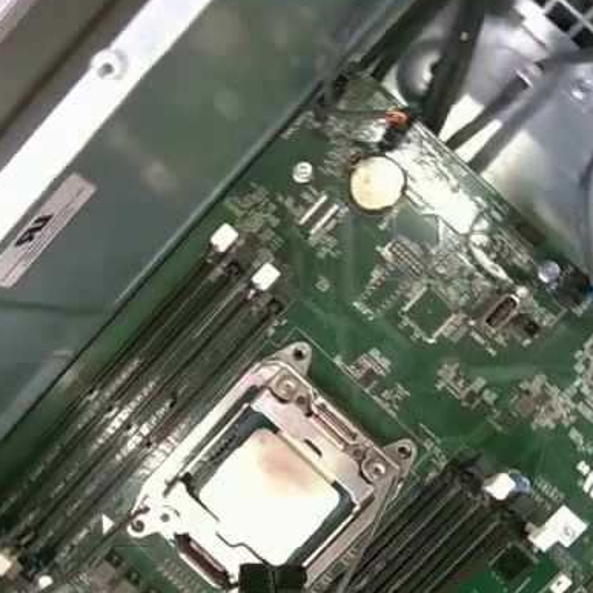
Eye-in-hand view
Query: Edge to edge, how wide is the round silver battery (cm)? A rough figure will do.
Result: 2 cm.
Query: How much distance lies between the small square silver-grey cpu @ [269, 486] and the green circuit board @ [469, 352], point to point?
(A) 9 cm (B) 5 cm
Result: (A) 9 cm
Query: So how far away from us is the thin silver metal cpu cover in this picture?
(A) 23 cm (B) 45 cm
Result: (A) 23 cm
